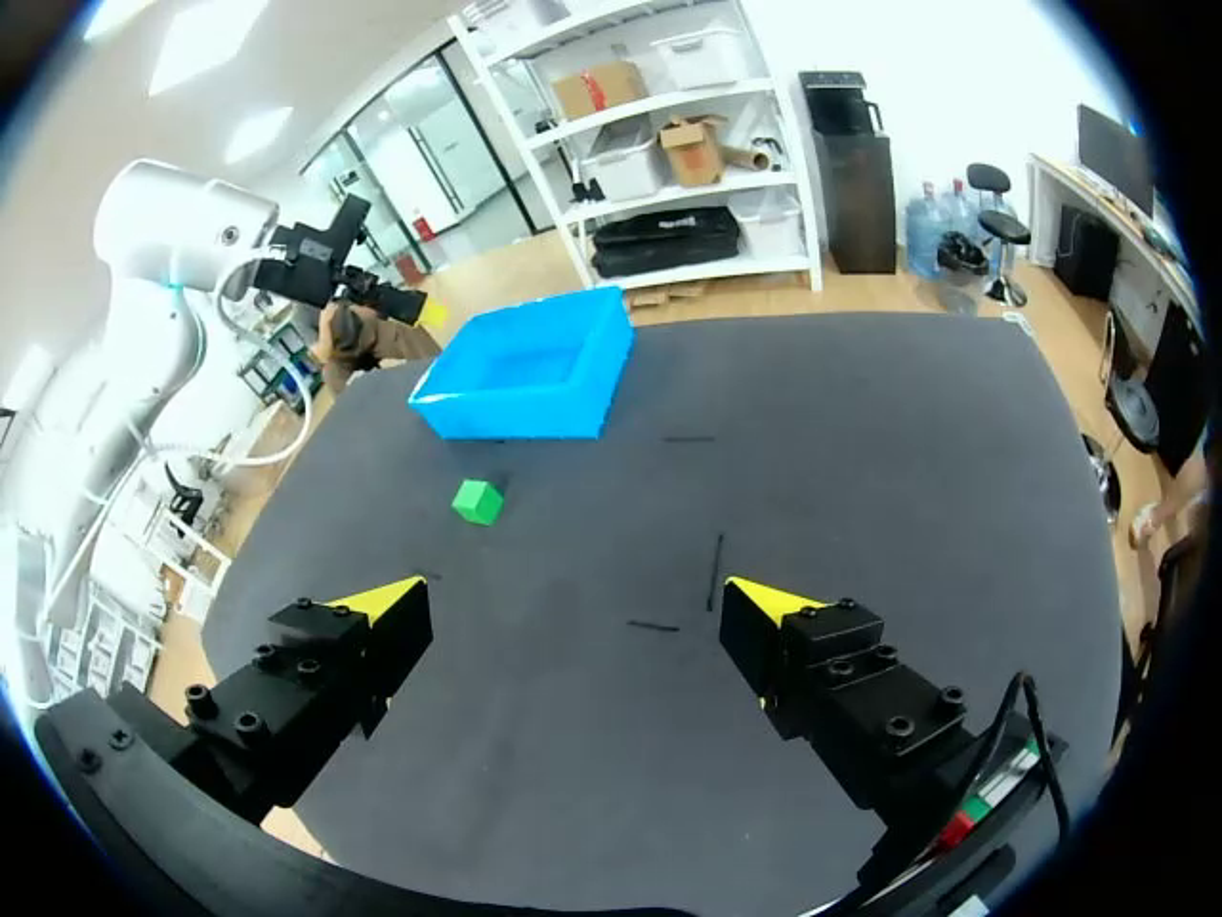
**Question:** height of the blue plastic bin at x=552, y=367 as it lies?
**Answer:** 7.2 cm

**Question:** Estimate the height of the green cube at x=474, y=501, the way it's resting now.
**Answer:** 2.7 cm

